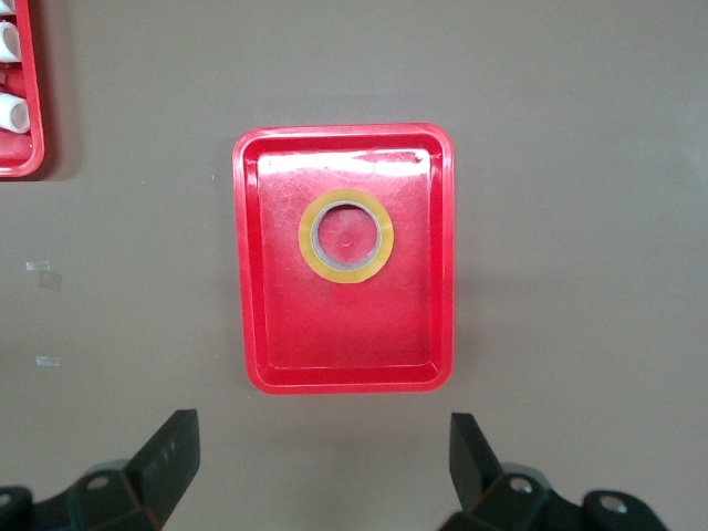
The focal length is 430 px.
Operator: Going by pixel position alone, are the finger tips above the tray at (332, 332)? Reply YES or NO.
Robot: NO.
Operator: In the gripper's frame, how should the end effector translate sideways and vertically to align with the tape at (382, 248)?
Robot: The alignment correction needed for the tape at (382, 248) in the tool frame is 4.4 cm to the right and 4.2 cm up.
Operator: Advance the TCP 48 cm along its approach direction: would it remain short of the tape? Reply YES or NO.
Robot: NO
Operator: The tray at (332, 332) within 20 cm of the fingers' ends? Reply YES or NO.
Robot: NO
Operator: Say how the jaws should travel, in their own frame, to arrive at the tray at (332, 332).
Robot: Shift 1.8 cm to the left, 7.4 cm down and 40.1 cm forward.
